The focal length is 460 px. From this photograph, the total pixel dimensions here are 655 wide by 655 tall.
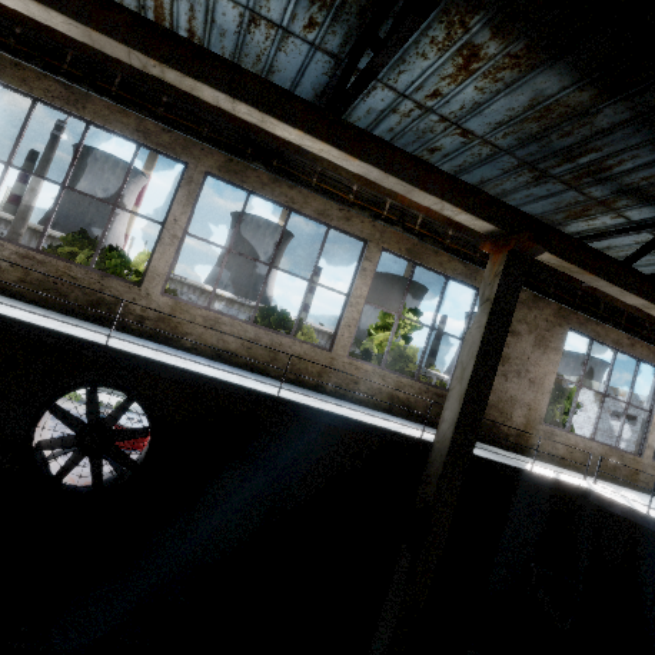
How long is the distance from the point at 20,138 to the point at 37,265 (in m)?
2.29

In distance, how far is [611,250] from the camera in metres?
11.2

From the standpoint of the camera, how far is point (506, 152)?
8454mm

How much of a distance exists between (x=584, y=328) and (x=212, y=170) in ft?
33.4

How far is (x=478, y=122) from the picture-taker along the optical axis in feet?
25.7

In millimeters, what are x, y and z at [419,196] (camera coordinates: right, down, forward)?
(1502, -2136, 7358)

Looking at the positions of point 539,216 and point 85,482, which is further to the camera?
point 539,216

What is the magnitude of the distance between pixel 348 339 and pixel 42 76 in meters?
7.64

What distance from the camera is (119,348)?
644 centimetres

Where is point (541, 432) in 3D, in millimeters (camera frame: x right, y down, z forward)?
(5507, 2687, 11903)

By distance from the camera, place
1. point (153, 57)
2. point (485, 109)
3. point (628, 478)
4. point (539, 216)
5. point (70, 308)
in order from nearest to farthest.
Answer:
point (153, 57), point (485, 109), point (70, 308), point (539, 216), point (628, 478)

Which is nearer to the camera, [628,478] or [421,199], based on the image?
[421,199]

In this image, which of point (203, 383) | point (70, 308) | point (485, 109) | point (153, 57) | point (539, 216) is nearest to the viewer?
point (153, 57)

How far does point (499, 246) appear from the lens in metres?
7.91

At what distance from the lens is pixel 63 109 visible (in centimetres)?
824

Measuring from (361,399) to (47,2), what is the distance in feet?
27.8

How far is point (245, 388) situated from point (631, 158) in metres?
7.34

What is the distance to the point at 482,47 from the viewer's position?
6.19 m

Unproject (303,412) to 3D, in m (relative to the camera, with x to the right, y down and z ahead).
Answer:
(-0.38, 1.35, 7.38)

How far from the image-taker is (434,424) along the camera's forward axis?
10893 millimetres

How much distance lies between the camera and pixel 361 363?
1025cm

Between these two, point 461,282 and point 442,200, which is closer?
point 442,200

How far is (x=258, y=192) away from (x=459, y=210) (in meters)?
4.19
